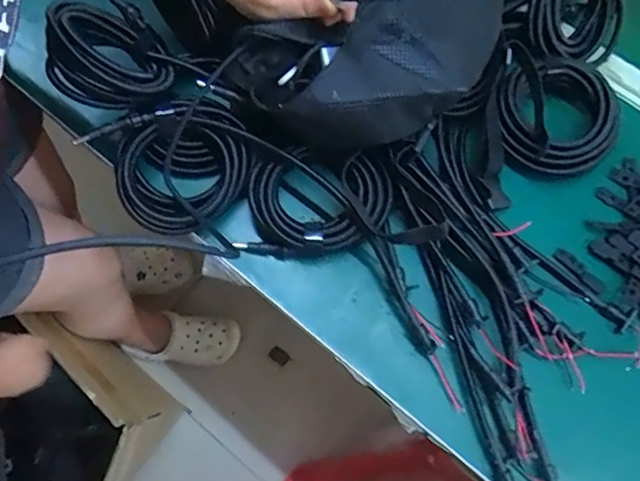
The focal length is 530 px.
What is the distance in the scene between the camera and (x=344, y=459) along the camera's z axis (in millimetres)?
1070

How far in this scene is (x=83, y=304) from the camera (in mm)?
732

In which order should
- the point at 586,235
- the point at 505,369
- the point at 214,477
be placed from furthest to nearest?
the point at 214,477, the point at 586,235, the point at 505,369

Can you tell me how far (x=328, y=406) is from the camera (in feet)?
3.689

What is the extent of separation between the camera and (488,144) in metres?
0.528

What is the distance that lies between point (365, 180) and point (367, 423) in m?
0.741

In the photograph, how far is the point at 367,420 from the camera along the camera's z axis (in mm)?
1095

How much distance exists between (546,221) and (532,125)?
92mm

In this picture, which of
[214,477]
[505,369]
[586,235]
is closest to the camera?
[505,369]

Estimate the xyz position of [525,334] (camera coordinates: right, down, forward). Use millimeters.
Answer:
(176, 80, 472)

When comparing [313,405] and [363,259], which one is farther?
[313,405]

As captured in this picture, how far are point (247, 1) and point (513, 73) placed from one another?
27.1 cm

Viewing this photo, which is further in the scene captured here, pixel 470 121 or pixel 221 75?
pixel 470 121

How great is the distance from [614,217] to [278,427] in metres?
0.811

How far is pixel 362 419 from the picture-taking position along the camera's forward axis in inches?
43.29

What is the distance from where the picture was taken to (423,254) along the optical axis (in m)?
0.496

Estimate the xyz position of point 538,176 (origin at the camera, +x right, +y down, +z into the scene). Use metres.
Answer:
(0.213, -0.063, 0.529)

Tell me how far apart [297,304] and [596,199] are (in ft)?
1.014

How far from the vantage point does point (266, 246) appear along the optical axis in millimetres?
486

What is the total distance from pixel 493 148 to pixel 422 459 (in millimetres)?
693

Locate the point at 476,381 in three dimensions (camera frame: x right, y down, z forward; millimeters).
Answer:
(132, 119, 465)

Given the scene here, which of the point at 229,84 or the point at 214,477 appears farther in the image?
the point at 214,477

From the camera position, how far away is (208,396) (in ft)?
3.734
